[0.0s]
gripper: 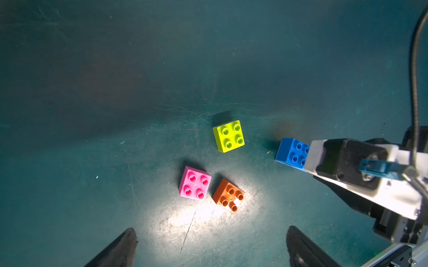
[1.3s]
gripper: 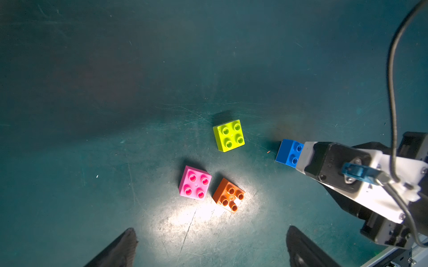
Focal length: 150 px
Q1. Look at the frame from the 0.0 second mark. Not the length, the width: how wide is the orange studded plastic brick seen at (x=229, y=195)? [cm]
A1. 3.7cm

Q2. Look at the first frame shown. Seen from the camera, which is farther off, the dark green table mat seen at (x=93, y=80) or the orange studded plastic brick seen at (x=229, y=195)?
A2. the orange studded plastic brick

